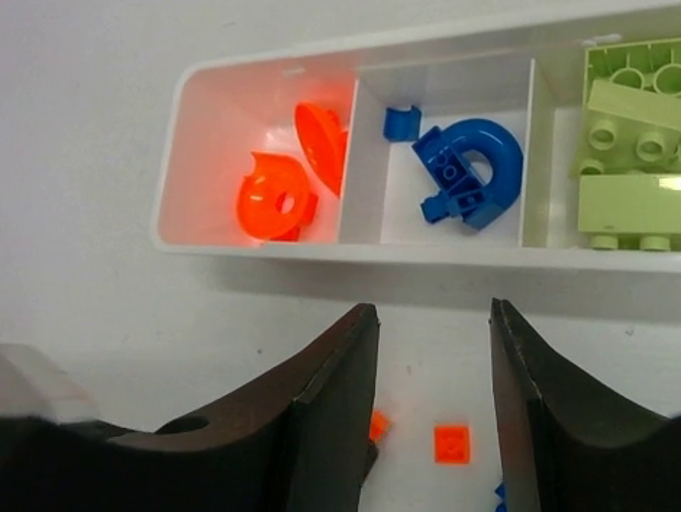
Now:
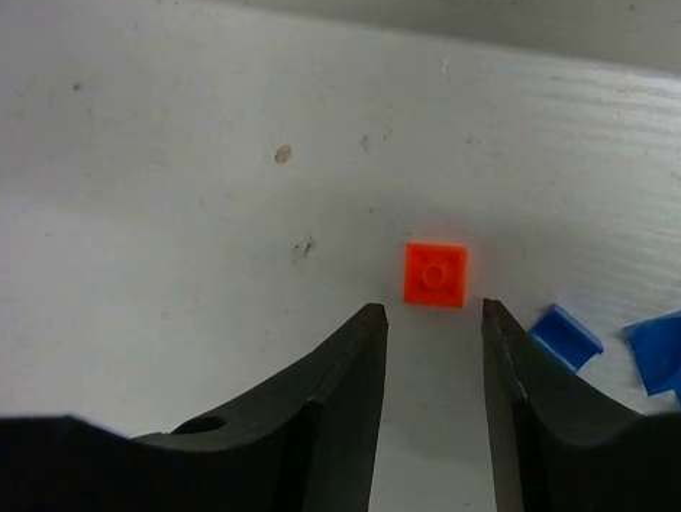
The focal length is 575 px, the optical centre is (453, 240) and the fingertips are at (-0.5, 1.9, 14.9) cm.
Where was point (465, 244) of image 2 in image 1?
[467, 424]
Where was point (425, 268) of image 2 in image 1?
[446, 441]
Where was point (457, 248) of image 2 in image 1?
[462, 427]
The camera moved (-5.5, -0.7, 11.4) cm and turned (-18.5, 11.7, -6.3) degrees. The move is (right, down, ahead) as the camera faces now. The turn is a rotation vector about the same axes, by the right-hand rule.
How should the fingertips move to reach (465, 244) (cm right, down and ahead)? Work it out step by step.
Same point in image 1: (467, 424)
Lens distortion: small
Corrected for the turn = (467, 424) rotated by (18.5, -11.7, 6.3) degrees = (340, 228)
Disparity in x = 340 - 465 = -125 px
Pixels from centre = 340 - 453 = -113 px
Depth = (focal length · move right - pixels from centre · move ahead) / disparity = (575 · (-5.5) - (-113) · 11.4) / (-125) = (-3162.5 - (-1288.2)) / (-125) = -1874.3 / (-125) = 15.0 cm
Right of the camera = (x - centre x) · depth / focal length = (465 - 453) · 15.0 / 575 = 0.3 cm
Down from the camera = (y - centre y) · depth / focal length = (244 - 240) · 15.0 / 575 = 0.1 cm
Offset = (right, down, depth) - fingertips = (0.3, 0.1, 15.0) - (-0.5, 1.9, 14.9) = (0.8, -1.8, 0.1) cm
Would the fingertips close on that exact spot? maybe
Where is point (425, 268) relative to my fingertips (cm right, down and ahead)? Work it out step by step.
Same point in image 1: (446, 441)
Lens distortion: small
Corrected for the turn = (446, 441) rotated by (18.5, -11.7, 6.3) degrees = (318, 242)
Disparity in x = 318 - 425 = -107 px
Pixels from centre = 318 - 453 = -135 px
Depth = (focal length · move right - pixels from centre · move ahead) / disparity = (575 · (-5.5) - (-135) · 11.4) / (-107) = (-3162.5 - (-1539)) / (-107) = -1623.5 / (-107) = 15.2 cm
Right of the camera = (x - centre x) · depth / focal length = (425 - 453) · 15.2 / 575 = -0.7 cm
Down from the camera = (y - centre y) · depth / focal length = (268 - 240) · 15.2 / 575 = 0.7 cm
Offset = (right, down, depth) - fingertips = (-0.7, 0.7, 15.2) - (-0.5, 1.9, 14.9) = (-0.2, -1.2, 0.3) cm
Would the fingertips close on that exact spot? maybe
